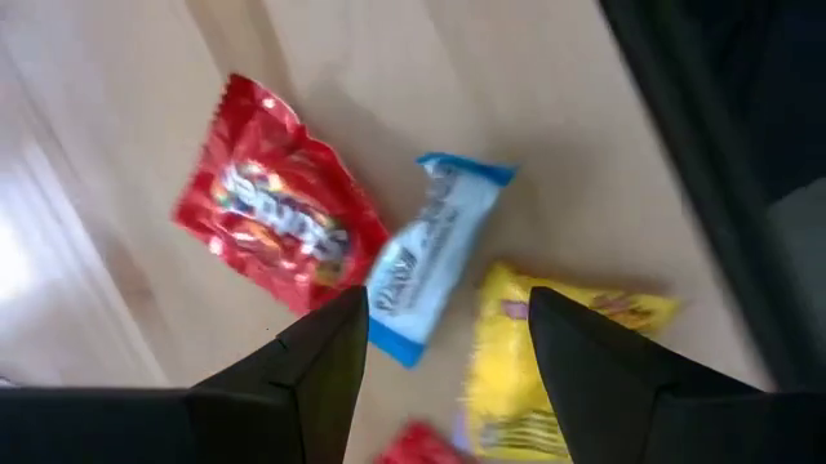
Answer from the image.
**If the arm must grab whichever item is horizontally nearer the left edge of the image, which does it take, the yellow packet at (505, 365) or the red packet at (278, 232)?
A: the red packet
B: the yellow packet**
A

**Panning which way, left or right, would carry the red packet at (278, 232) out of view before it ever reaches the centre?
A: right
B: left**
A

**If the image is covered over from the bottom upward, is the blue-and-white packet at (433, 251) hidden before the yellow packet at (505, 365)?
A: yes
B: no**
B

